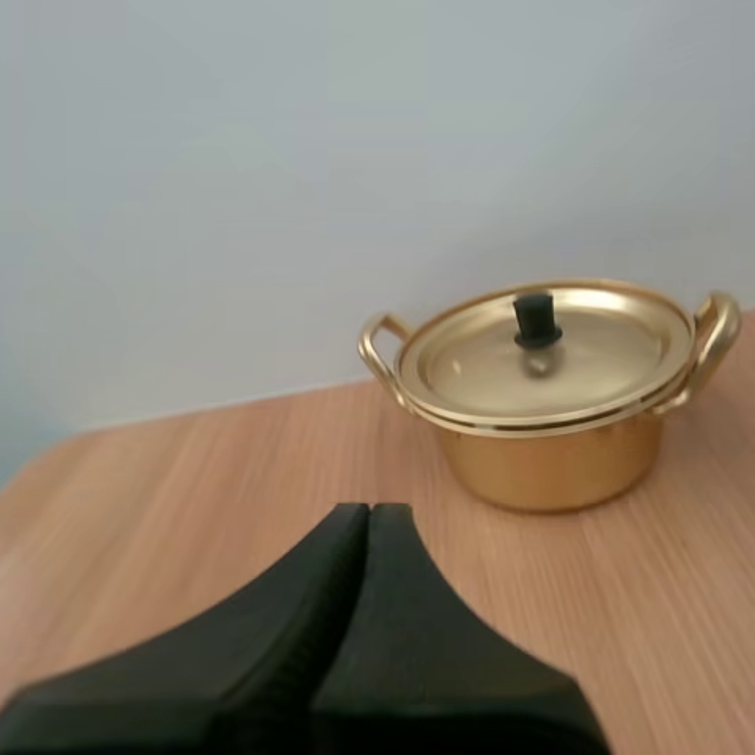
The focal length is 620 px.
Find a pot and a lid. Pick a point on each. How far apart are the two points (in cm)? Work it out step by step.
Pot: at (548, 384), depth ≈ 31.1 cm
Lid: at (562, 353), depth ≈ 33.4 cm
Gap in the image plane ≈ 2.1 cm
Depth gap = 33.4 − 31.1 = 2.3 cm
Total distance = √(gap in the image plane² + depth gap²) = √(2.1² + 2.3²) = 3.1 cm
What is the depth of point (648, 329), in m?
0.344
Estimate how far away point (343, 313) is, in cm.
48.2
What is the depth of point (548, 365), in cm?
32.6
